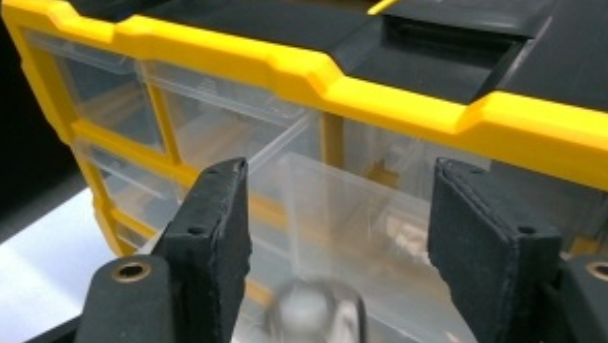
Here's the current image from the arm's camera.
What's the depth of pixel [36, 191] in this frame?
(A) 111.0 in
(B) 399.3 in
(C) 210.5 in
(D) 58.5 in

D

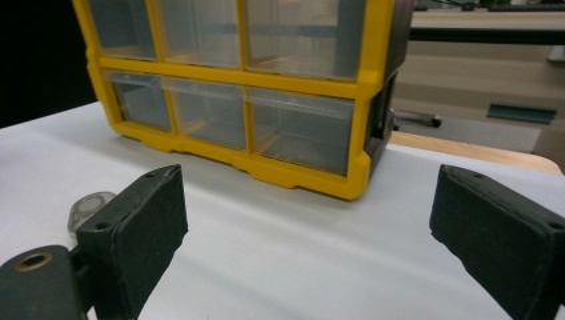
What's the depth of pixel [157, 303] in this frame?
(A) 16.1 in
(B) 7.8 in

B

